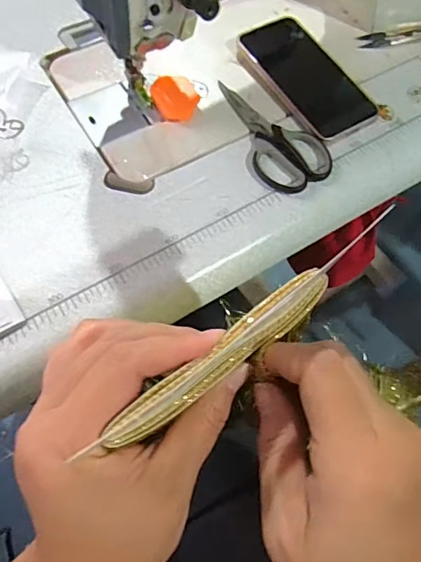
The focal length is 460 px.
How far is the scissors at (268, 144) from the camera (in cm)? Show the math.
Edges: (223, 96), (332, 160)
Actual span parallel to the image plane: about 12.0 cm
Span in pixels = sqrt((332 - 223)^2 + (160 - 96)^2) = 126 px
Depth = focal length * actual span / span in pixels = 460 * 12.0 / 126 = 43.8 cm
